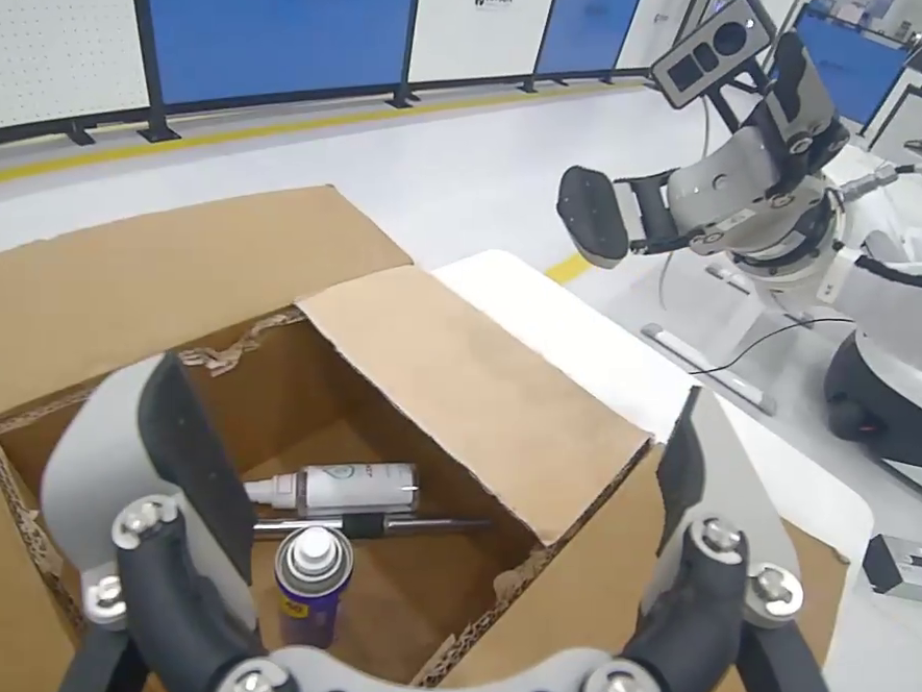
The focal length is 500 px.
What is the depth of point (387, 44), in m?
2.769
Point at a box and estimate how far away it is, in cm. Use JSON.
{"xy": [274, 337], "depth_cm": 34.9}
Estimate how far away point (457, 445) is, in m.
0.293
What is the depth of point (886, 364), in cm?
142.4
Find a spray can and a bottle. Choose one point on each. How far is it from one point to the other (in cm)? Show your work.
Spray can: pixel (316, 562), depth ≈ 27.4 cm
Bottle: pixel (384, 486), depth ≈ 40.1 cm
Offset in the image plane ≈ 2.8 cm
Depth offset = 40.1 − 27.4 = 12.7 cm
Total distance = √(offset in the image plane² + depth offset²) = √(2.8² + 12.7²) = 13.0 cm
